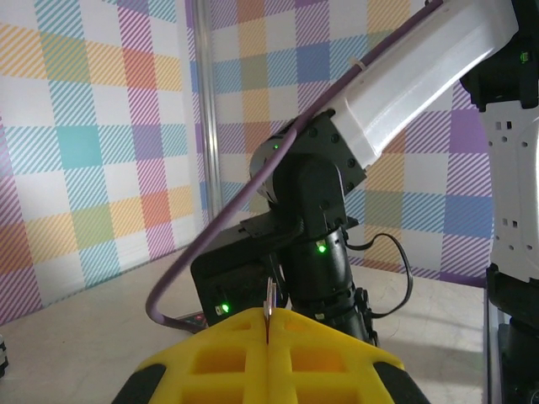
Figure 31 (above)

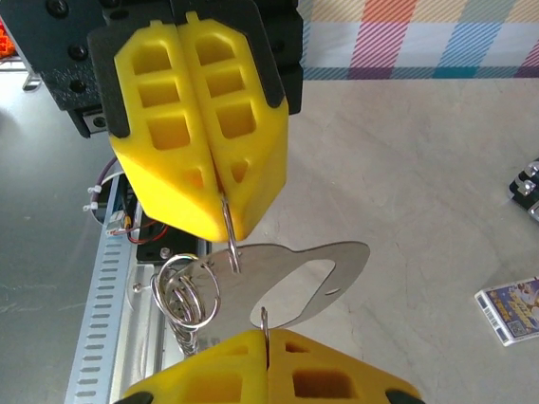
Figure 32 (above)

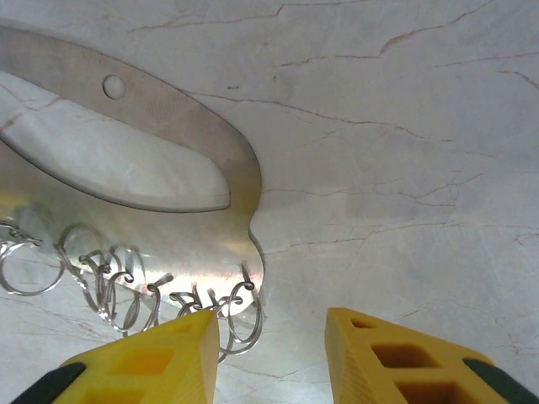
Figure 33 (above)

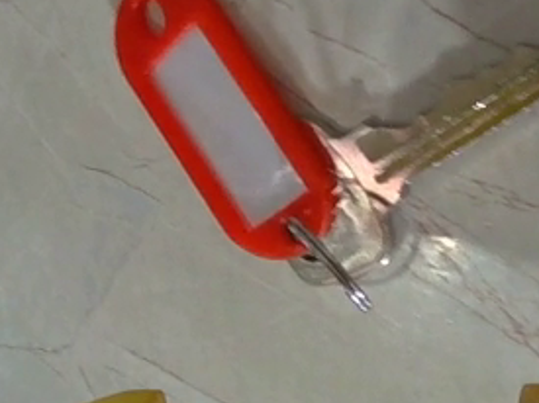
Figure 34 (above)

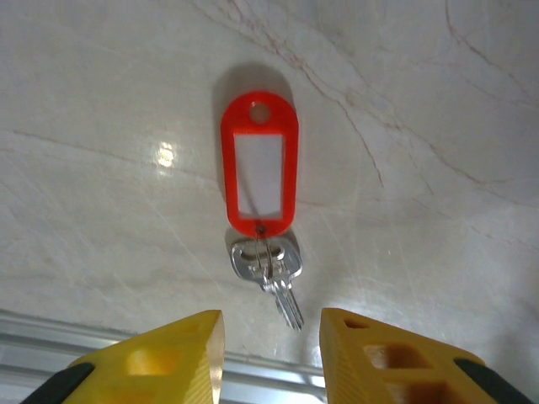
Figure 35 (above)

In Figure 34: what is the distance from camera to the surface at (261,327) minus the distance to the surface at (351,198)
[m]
0.021 m
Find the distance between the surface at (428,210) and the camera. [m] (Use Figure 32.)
0.502 m
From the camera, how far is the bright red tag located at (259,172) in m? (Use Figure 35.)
0.103 m
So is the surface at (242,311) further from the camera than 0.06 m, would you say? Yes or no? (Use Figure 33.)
Yes
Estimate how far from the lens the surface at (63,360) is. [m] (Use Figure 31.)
0.475 m
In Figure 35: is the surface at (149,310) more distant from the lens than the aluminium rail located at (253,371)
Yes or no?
No
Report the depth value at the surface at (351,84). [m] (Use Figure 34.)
0.106 m
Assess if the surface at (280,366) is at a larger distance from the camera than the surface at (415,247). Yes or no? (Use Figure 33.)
Yes
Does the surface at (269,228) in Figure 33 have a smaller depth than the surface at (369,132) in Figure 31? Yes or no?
Yes
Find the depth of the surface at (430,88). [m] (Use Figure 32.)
0.673 m
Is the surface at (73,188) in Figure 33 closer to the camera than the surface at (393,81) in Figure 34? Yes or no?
No
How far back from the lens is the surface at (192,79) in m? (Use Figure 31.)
0.956 m
